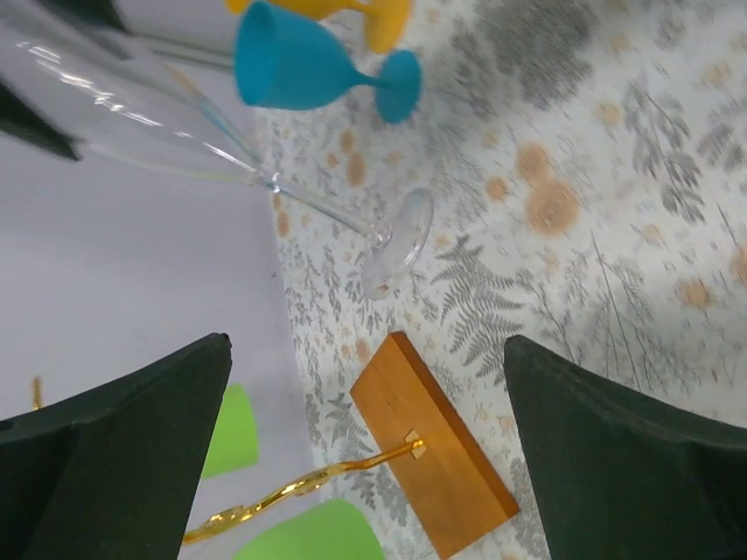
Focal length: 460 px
Along the direction of approach, how far does the flowery table cloth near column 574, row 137 lie ahead of the tips?
Answer:
22 cm
Say whether the arm needs to shift left or right to align with the flowery table cloth.
Answer:
right
